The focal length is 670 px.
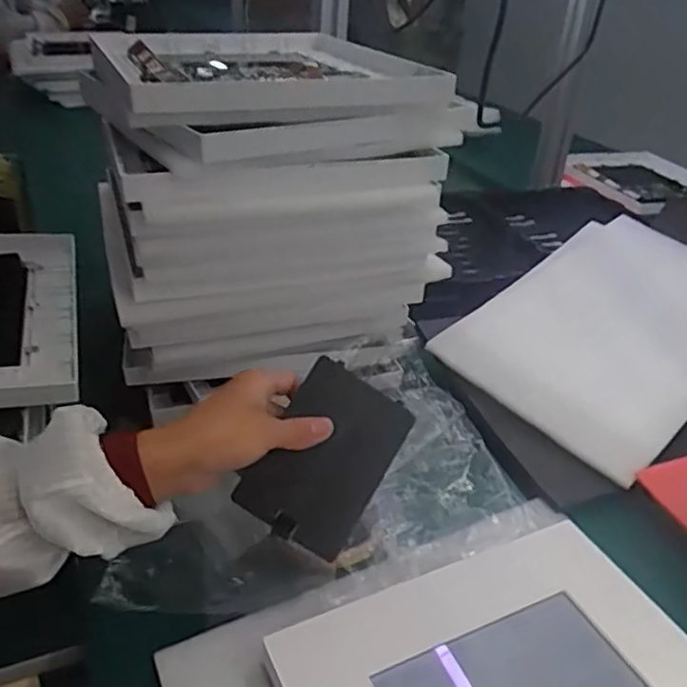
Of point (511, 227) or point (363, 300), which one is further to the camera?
point (511, 227)

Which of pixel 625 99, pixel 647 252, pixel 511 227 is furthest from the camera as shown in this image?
pixel 625 99

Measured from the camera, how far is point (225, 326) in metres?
0.564

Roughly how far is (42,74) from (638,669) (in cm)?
179.4

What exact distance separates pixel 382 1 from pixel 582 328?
1103 mm

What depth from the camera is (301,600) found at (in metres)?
0.463

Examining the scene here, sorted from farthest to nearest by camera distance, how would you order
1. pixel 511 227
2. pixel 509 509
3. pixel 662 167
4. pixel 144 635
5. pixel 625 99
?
pixel 625 99, pixel 662 167, pixel 511 227, pixel 509 509, pixel 144 635

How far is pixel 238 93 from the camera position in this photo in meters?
0.475

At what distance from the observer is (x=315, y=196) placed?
0.503m

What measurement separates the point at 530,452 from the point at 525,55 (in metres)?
1.129

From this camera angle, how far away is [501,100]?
146.1 cm

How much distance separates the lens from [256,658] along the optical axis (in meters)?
0.422

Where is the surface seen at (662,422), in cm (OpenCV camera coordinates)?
(29.4, 7.3, 61.5)

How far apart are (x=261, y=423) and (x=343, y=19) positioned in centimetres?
70.8

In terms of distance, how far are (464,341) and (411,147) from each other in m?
0.215

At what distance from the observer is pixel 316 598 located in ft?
1.519

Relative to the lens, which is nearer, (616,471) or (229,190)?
(229,190)

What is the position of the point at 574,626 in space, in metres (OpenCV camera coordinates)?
(0.153, 0.188, 0.442)

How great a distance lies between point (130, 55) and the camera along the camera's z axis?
651mm

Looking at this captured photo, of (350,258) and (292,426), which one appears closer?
(292,426)

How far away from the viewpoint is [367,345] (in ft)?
2.119

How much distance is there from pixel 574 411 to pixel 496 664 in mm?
267

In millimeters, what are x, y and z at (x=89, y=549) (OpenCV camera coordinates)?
(-141, 115, 372)
